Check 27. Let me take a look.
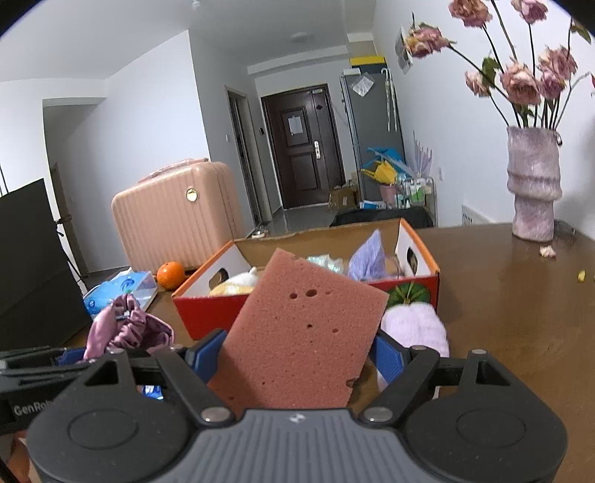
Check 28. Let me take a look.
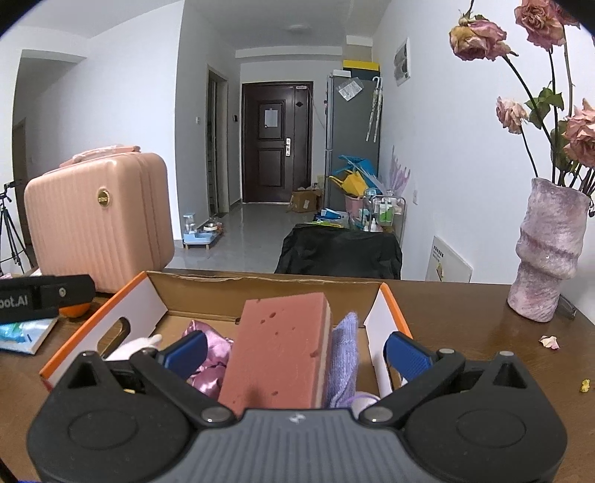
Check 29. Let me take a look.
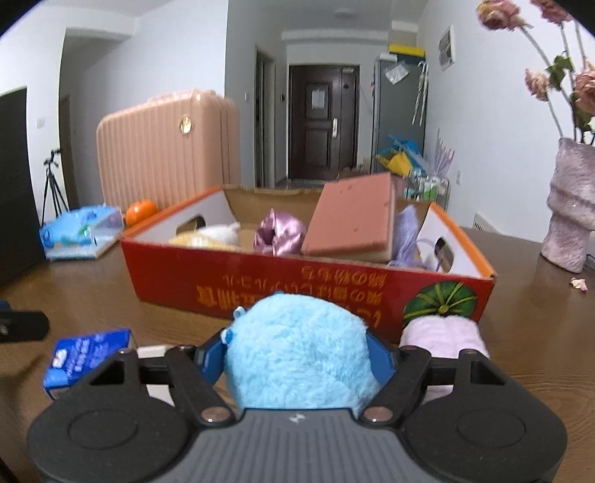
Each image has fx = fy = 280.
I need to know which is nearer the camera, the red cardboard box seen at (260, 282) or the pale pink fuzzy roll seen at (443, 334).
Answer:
the pale pink fuzzy roll
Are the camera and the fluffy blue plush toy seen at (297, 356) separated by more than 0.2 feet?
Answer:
yes
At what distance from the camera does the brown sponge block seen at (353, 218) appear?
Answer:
about 0.7 feet
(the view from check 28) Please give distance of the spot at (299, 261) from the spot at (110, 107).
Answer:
about 8.9 feet
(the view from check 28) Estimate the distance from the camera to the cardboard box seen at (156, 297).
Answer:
about 1.2 feet
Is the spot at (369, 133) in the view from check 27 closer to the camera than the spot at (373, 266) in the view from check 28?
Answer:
no
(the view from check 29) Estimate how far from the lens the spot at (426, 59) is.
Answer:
about 6.6 feet
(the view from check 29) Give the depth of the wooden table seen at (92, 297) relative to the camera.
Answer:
about 0.8 feet
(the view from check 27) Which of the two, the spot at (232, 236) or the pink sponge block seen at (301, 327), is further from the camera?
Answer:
the spot at (232, 236)
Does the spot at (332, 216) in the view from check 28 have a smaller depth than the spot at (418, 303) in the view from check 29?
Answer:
no
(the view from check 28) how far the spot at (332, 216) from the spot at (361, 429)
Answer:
about 9.0 feet
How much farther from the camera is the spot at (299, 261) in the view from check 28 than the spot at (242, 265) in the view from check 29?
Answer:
3.1 feet
